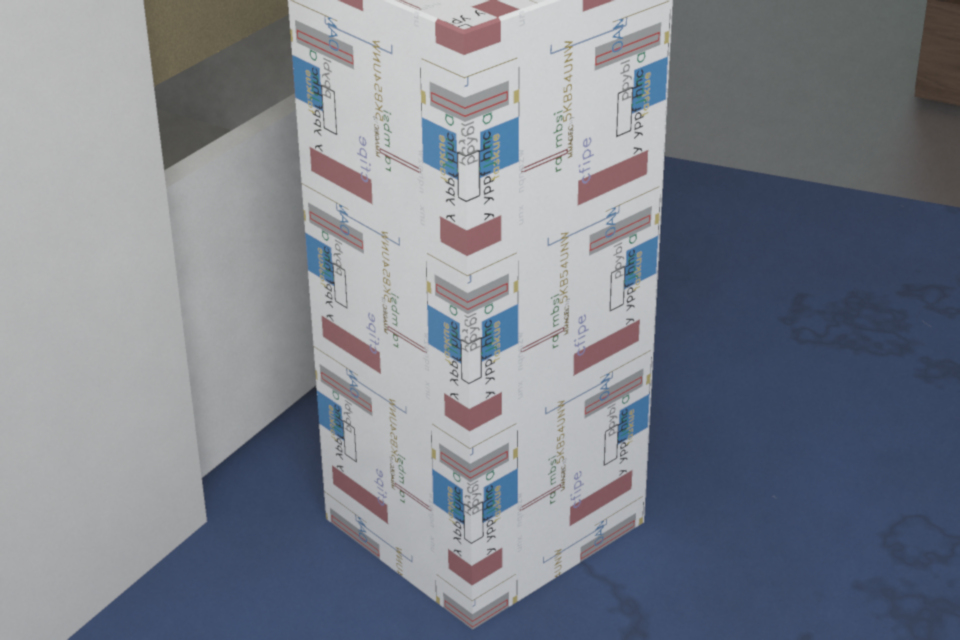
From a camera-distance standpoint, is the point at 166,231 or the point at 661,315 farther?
the point at 661,315

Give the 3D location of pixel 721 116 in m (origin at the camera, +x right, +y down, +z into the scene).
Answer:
(0.353, -0.297, 2.445)

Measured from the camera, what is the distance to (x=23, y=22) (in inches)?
15.87

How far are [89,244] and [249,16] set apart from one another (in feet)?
0.30

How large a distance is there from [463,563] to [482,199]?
11.6 centimetres

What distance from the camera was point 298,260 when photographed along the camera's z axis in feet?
1.81

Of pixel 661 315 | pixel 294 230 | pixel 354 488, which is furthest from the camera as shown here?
pixel 661 315

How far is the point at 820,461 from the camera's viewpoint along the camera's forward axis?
21.79 inches

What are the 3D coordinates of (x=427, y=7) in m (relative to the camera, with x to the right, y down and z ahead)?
(-0.013, -0.075, 0.400)

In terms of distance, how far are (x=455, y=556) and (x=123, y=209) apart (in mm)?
134

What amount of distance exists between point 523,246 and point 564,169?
0.02 meters

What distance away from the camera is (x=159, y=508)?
0.51m

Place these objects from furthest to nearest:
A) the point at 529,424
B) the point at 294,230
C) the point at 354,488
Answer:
the point at 294,230
the point at 354,488
the point at 529,424

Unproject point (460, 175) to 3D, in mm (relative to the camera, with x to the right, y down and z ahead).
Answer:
(-5, -35, 409)

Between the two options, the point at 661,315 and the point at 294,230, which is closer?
the point at 294,230

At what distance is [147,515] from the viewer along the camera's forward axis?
1.646 ft

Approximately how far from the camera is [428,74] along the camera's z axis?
0.40 metres

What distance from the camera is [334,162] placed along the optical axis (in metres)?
0.45

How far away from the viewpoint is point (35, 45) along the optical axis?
0.41 meters

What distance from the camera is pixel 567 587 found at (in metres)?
0.50

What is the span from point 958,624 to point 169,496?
23.7 cm

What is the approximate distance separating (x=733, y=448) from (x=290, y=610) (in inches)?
6.34

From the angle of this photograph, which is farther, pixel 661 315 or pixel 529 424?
pixel 661 315
